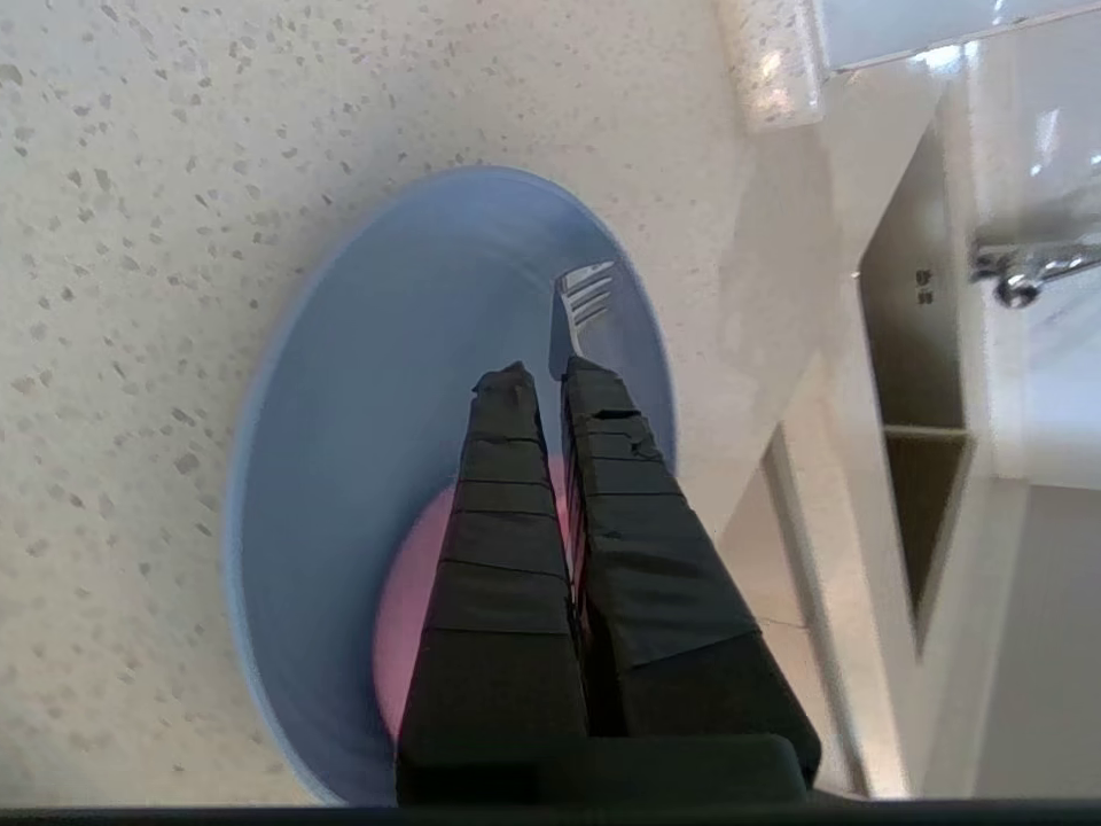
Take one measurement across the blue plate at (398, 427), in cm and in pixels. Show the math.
True size: about 15.8 cm
Opposite edges: (264, 718), (518, 171)
Apparent size = sqrt((518 - 264)^2 + (718 - 171)^2) = 603 px
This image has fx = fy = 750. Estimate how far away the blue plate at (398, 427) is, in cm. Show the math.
Distance = focal length * true size / apparent size = 750 * 15.8 / 603 = 19.7 cm
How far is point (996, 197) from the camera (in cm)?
86.6
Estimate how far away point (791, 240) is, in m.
0.452
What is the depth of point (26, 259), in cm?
15.0
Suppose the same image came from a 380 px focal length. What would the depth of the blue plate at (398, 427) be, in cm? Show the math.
Distance = focal length * true size / apparent size = 380 * 15.8 / 603 = 10.0 cm
